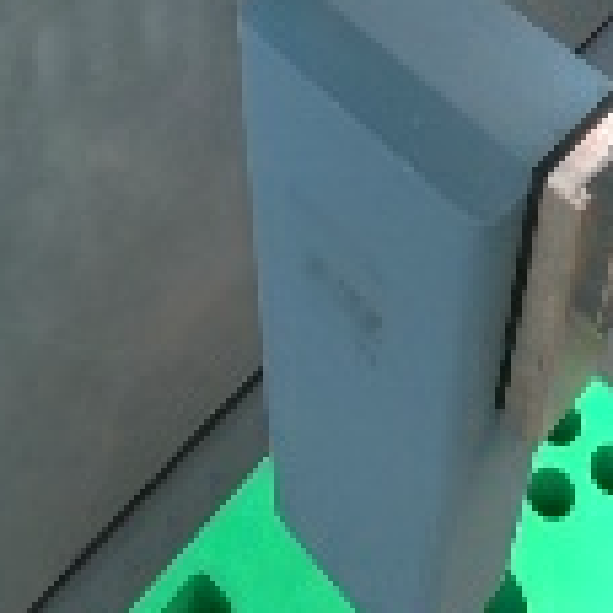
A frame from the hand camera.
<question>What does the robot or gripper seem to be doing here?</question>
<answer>It seems to be gripping or handling an upright block over a board with holes.</answer>
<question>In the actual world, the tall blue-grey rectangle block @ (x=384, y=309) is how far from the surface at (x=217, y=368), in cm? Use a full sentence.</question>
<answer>The segment joining the tall blue-grey rectangle block @ (x=384, y=309) and the surface at (x=217, y=368) has a length of 34.8 cm.</answer>
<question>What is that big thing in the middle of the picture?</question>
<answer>It is a tall blue-grey block with a bevelled top edge and a faint dark mark on its face.</answer>
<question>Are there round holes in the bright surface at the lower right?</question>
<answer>Yes, several dark round holes can be seen there.</answer>
